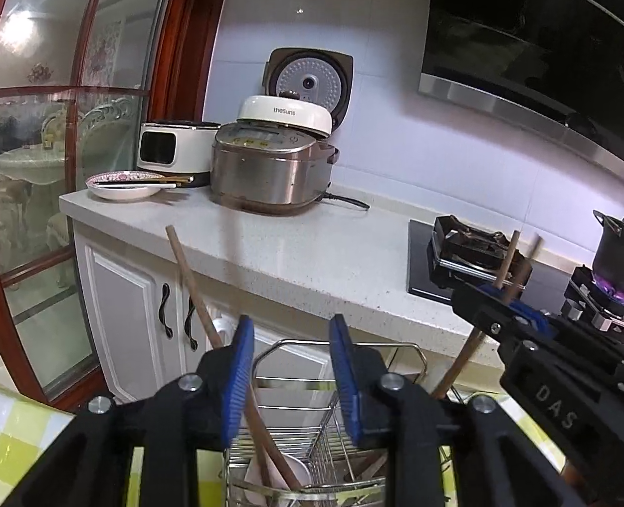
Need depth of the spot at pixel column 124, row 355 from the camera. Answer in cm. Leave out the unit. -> 68.5
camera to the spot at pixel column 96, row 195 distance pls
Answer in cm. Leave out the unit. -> 58.4
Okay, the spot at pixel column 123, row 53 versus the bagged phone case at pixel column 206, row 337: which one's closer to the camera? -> Can't see any bagged phone case
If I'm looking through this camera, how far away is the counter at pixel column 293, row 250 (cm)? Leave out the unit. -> 50.4
